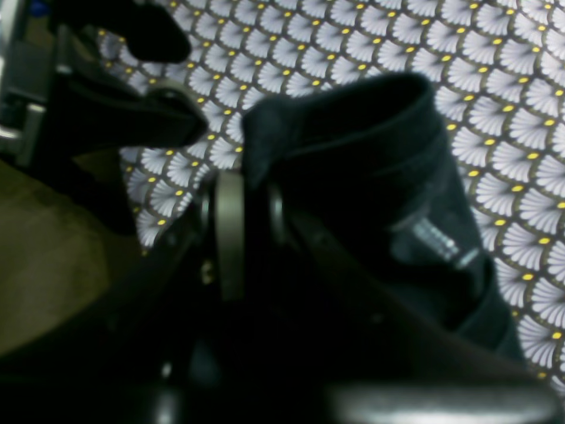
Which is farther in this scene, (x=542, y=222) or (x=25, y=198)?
(x=25, y=198)

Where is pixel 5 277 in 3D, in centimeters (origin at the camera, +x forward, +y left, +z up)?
(97.4, 92.1, -21.7)

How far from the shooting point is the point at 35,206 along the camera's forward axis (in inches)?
40.01

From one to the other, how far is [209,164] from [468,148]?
18.1cm

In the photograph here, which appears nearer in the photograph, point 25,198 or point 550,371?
point 550,371

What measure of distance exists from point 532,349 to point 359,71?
21.2cm

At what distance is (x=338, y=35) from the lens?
251 mm

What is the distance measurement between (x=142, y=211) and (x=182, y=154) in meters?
0.054

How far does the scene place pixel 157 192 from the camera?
24.3 centimetres

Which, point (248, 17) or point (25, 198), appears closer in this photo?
point (248, 17)

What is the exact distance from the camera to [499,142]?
9.04 inches

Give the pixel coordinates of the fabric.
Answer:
[360,146]

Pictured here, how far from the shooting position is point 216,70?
255 mm

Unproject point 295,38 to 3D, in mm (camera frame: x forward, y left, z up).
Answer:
(254, -9, 135)

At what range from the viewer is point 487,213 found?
22.2cm

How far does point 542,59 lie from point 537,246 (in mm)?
129

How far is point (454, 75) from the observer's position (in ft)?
0.785

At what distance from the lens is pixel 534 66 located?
0.236 metres
